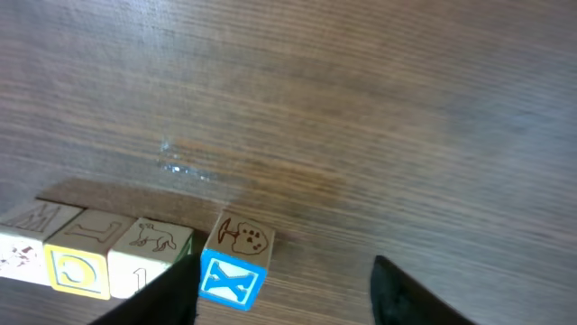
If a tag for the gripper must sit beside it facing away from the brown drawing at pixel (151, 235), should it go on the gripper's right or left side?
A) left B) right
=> B
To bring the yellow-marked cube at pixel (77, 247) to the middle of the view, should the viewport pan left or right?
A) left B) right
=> A
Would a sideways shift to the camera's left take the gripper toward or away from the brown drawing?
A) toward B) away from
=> A
